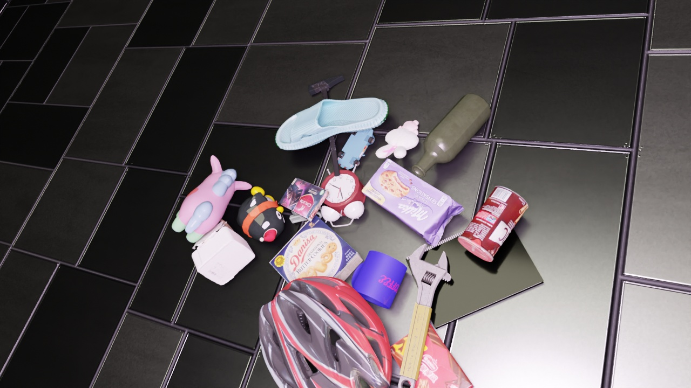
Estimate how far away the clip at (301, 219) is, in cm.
110.0
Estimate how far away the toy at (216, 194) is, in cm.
113.6
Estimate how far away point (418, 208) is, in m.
0.97
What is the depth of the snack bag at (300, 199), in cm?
109.2
